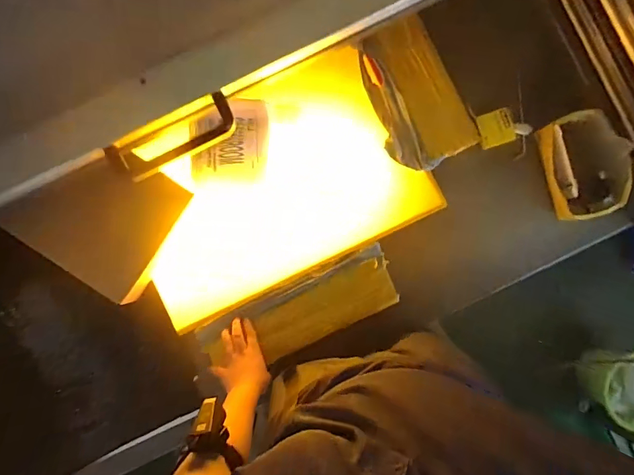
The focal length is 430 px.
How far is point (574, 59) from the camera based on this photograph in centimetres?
82.7

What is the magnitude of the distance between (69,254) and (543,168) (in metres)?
0.935

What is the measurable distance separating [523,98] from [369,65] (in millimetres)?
334

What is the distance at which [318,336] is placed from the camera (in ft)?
2.810

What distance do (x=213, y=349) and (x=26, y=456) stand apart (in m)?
0.447

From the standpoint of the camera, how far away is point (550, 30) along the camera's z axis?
0.833 metres

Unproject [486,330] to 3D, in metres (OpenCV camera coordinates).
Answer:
(0.403, 0.221, 1.023)

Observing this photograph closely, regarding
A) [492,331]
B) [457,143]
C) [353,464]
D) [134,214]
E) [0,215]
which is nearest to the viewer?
[353,464]

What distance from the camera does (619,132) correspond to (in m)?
0.808

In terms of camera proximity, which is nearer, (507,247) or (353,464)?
(353,464)

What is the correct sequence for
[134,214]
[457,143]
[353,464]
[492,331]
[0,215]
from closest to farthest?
[353,464] → [0,215] → [134,214] → [457,143] → [492,331]

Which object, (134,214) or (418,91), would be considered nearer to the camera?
(134,214)

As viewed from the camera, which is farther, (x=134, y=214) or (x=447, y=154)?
(x=447, y=154)

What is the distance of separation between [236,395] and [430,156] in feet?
1.975

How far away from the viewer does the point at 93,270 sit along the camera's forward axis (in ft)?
2.629

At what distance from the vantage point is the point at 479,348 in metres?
1.021

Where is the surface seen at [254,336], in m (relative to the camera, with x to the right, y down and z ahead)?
(-0.125, 0.198, 0.861)

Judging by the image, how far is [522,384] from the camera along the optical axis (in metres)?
0.953

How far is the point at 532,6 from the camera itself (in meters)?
0.829

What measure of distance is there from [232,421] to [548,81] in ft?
2.864

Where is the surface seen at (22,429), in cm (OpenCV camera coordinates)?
(-61.4, 40.0, 89.7)

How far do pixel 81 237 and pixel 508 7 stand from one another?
3.022ft

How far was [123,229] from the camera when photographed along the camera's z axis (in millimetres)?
802
